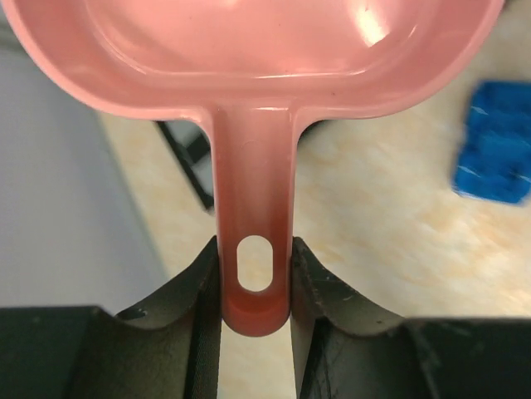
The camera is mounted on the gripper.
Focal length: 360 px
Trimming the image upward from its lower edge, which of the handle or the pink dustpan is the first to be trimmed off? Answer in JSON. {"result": "the handle"}
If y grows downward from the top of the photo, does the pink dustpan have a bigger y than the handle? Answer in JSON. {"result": "no"}
